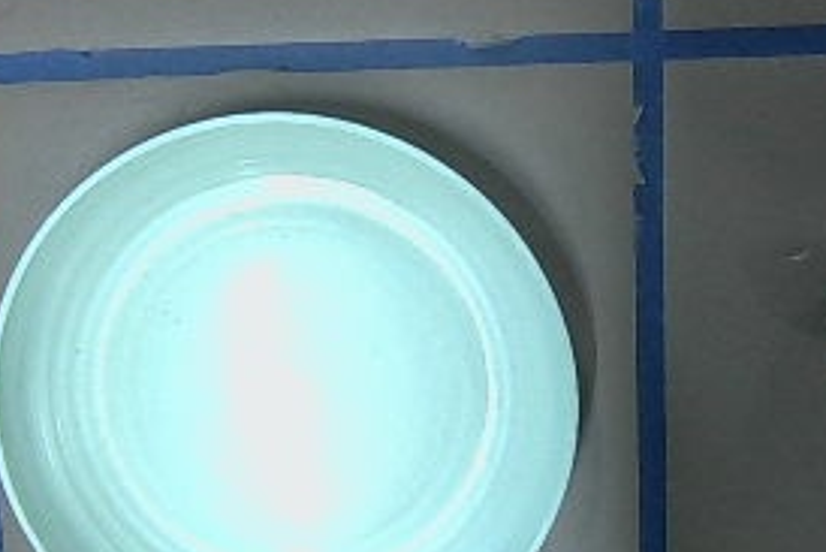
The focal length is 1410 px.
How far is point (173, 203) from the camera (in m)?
0.468
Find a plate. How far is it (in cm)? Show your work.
Pixel: (287, 384)
Edge pixels: (26, 256), (543, 536)
Size in pixels = sqrt((543 - 26)^2 + (536 - 256)^2) = 588 px
Actual size ≈ 19.6 cm
Distance = focal length * actual size / size in pixels = 1410 * 19.6 / 588 = 47.0 cm
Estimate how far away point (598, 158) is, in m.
0.476
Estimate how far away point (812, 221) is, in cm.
47.9
